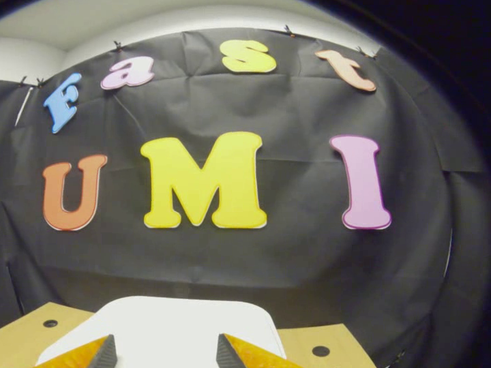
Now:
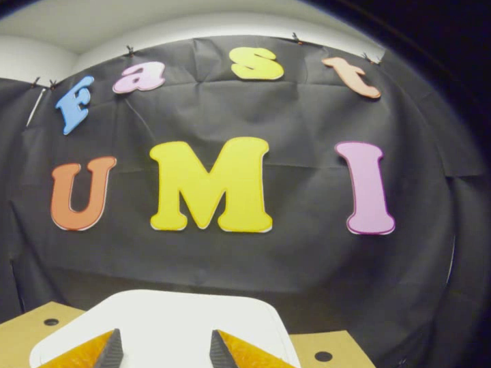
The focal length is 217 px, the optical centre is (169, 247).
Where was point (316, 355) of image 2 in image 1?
[314, 350]
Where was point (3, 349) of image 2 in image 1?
[6, 354]
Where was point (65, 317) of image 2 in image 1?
[63, 318]
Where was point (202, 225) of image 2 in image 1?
[196, 222]
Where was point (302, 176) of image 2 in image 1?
[296, 171]
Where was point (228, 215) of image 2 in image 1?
[222, 211]
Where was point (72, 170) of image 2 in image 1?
[63, 169]
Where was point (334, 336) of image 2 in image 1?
[331, 331]
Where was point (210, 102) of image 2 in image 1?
[201, 96]
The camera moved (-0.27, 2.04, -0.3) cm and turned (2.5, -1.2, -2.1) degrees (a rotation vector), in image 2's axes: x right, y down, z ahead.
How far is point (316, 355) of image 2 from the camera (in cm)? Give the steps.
Same point in image 1: (314, 350)
Lens distortion: too large to triangulate
Depth by eye ≈ 42.2 cm
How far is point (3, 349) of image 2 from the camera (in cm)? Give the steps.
Same point in image 1: (6, 354)
Lens distortion: too large to triangulate
Depth by eye ≈ 42.9 cm
